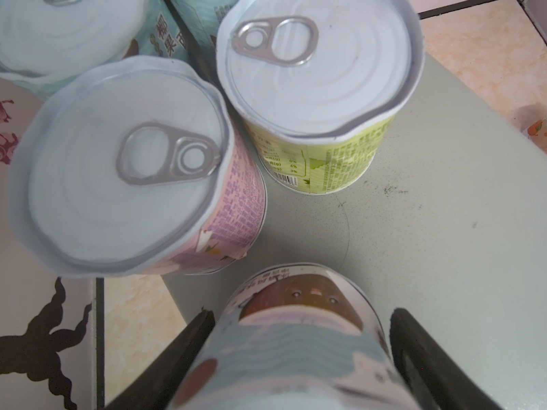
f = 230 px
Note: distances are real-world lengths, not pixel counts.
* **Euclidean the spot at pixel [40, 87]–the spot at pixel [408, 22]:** 14.5 cm
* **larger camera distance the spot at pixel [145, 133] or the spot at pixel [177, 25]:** the spot at pixel [177, 25]
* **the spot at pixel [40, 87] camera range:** 10.1 cm
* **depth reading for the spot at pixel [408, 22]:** 7.7 cm
